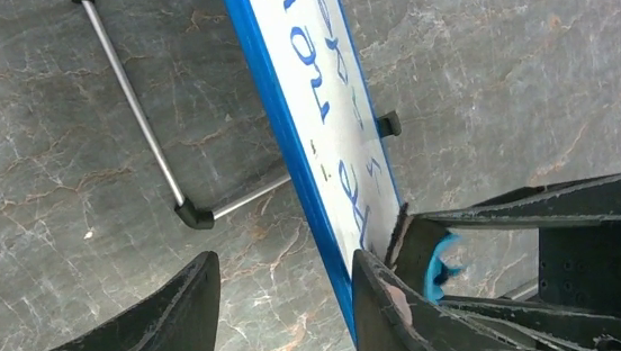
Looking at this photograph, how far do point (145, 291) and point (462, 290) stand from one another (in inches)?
11.86

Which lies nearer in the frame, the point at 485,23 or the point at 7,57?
the point at 7,57

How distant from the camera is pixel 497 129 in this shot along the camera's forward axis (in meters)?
0.465

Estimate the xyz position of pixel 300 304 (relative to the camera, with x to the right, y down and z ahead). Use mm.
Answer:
(-7, 93, 345)

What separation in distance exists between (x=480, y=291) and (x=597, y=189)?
0.294 meters

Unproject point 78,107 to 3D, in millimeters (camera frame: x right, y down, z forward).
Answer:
(-121, -35, 249)

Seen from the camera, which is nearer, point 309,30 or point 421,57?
point 309,30

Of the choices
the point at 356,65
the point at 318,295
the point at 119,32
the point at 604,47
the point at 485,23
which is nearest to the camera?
the point at 119,32

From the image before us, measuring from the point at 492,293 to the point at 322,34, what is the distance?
36.3 cm

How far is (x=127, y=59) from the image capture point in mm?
262

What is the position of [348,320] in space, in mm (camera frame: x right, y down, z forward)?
(12, 46, 153)

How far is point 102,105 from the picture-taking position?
0.256 m

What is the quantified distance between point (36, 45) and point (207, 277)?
18.2 cm

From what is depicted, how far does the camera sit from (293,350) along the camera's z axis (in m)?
0.344

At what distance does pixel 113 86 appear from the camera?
259mm

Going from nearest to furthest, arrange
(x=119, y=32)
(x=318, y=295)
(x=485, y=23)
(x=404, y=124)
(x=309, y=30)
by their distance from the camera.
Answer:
(x=309, y=30) → (x=119, y=32) → (x=318, y=295) → (x=404, y=124) → (x=485, y=23)

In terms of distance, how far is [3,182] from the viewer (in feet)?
0.759

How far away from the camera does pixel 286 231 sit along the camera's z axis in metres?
0.332

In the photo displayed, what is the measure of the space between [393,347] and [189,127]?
0.230 metres

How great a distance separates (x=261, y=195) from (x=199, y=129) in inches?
2.36

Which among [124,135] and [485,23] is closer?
[124,135]

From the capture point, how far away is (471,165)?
0.447 metres

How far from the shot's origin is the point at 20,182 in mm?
236
